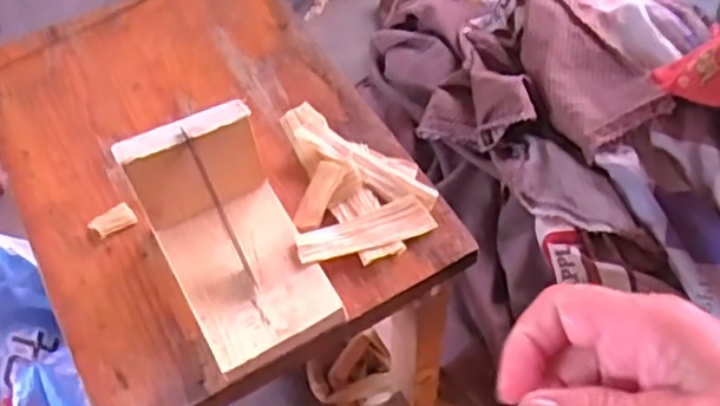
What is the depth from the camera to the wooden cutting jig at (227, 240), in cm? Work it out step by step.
Edge pixels: (173, 121), (284, 351)
Actual size parallel to the image plane ≈ 14.3 cm
Size in pixels = sqrt((284 - 173)^2 + (351 - 121)^2) = 255 px
Focal length ≈ 740 px
Distance from the camera = focal length * actual size / size in pixels = 740 * 14.3 / 255 = 41.5 cm
